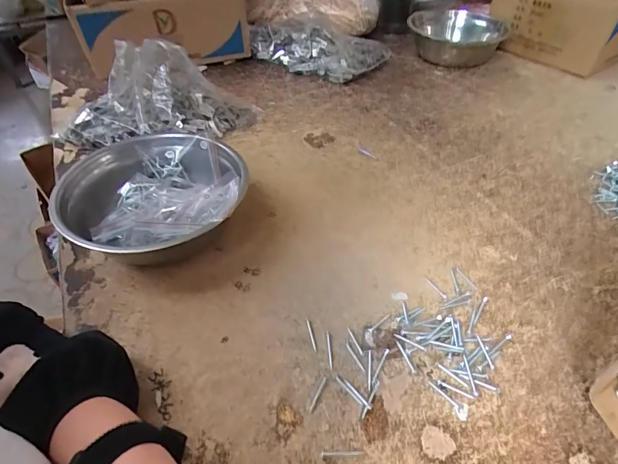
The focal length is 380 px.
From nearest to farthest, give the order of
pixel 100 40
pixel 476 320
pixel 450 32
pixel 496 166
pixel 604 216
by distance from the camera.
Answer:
1. pixel 476 320
2. pixel 604 216
3. pixel 496 166
4. pixel 100 40
5. pixel 450 32

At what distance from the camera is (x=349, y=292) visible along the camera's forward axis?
1.319ft

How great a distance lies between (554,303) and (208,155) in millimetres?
432

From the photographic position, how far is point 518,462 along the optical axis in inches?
11.49

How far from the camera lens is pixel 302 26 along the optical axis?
81.7 centimetres

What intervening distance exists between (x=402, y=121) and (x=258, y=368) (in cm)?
49.3

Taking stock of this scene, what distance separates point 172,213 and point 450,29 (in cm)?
80.3

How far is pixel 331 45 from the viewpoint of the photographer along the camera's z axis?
771mm

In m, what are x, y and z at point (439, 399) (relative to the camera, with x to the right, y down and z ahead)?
(0.112, 0.143, 0.325)

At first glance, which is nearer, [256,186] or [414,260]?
[414,260]

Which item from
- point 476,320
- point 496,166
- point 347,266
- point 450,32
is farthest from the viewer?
point 450,32

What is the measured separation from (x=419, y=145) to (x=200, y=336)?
1.426 ft

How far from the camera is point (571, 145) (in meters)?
0.59

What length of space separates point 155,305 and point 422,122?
19.94 inches

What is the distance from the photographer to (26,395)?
0.24 meters

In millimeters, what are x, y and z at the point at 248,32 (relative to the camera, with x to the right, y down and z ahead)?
(-121, -401, 765)

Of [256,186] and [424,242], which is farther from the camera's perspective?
[256,186]

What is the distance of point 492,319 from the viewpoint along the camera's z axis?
0.38 metres

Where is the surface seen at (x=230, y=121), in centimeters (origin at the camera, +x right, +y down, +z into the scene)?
(-12.7, -18.0, 61.7)

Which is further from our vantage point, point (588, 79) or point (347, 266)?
point (588, 79)

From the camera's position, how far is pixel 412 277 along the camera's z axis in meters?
0.42

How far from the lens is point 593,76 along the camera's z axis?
2.499ft

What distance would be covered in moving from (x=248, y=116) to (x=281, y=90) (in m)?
0.12
